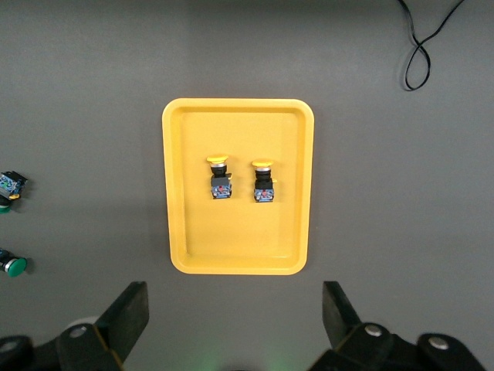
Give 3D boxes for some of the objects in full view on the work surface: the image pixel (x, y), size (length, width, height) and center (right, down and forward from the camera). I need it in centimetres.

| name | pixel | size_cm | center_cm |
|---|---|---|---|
| yellow plastic tray | [238, 234] | [33.1, 26.4, 3.2] | [-1.6, 1.0, 56.3] |

